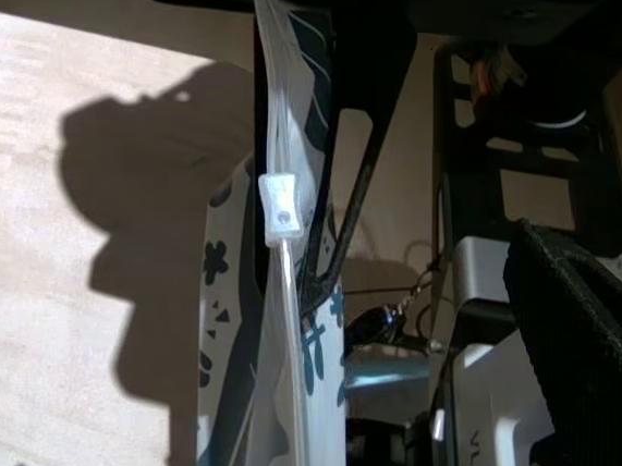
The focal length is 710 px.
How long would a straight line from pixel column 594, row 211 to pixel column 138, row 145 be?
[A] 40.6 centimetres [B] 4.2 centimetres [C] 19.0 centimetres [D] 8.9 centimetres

A

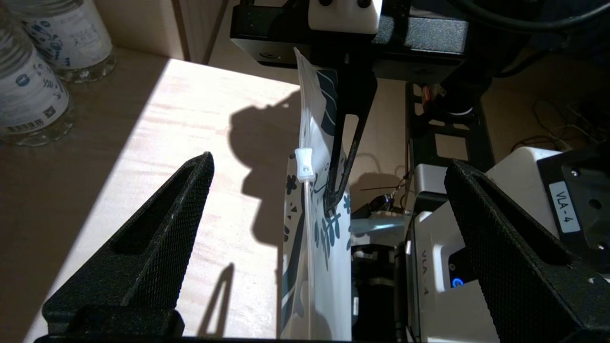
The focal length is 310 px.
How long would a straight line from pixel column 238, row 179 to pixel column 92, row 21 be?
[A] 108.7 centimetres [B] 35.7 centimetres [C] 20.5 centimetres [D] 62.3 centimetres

C

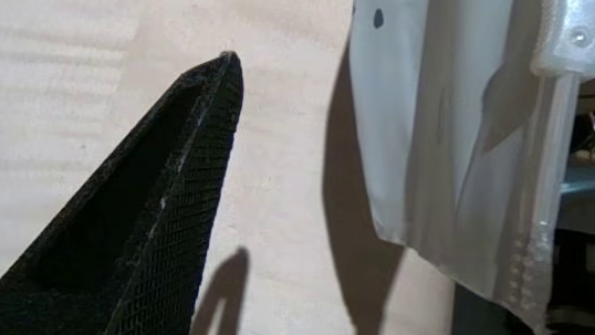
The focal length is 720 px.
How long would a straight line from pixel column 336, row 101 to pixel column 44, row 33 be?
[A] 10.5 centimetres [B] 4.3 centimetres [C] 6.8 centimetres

A

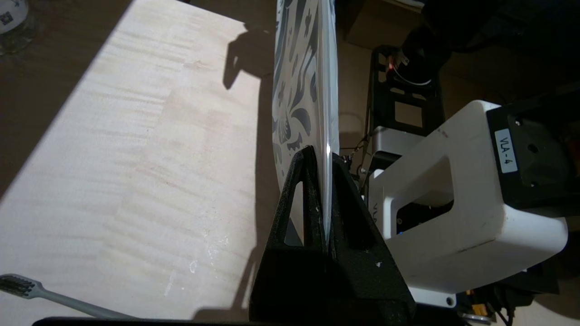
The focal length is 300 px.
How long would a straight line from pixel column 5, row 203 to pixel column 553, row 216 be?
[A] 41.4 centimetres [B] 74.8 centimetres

A

